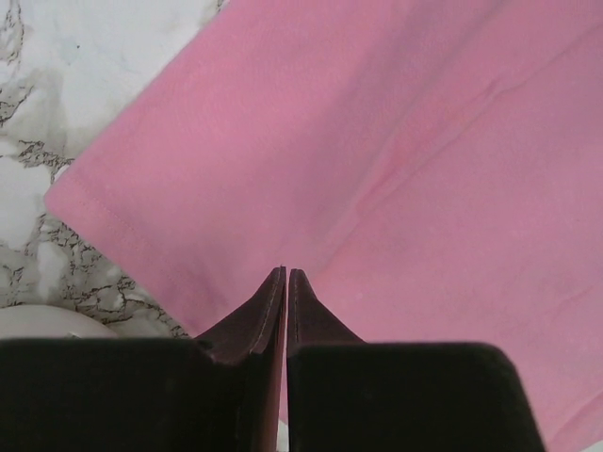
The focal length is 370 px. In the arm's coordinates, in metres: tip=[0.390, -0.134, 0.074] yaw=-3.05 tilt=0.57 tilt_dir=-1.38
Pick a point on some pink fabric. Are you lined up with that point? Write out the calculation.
Pink fabric: pixel (402, 150)
Going straight down, the gripper lands at: (298, 236)
Offset right in the picture ≈ 0.052 m
Offset up in the picture ≈ 0.045 m
Picture right, in the arm's axes = (cos(yaw), sin(yaw)) = (cos(-3.05), sin(-3.05)) = (-0.996, -0.091)
Picture up, in the arm's axes = (-sin(yaw), cos(yaw)) = (0.091, -0.996)
Move = offset right · picture right + offset up · picture up = 0.052 · (-0.996, -0.091) + 0.045 · (0.091, -0.996) = (-0.048, -0.050) m
New position = tip + move = (0.390, -0.134) + (-0.048, -0.050) = (0.342, -0.184) m
Length of the move = √((-0.048)² + (-0.050)²) = 0.069 m
Lined up (within 0.02 m)? 0.069 ≥ 0.02, so no
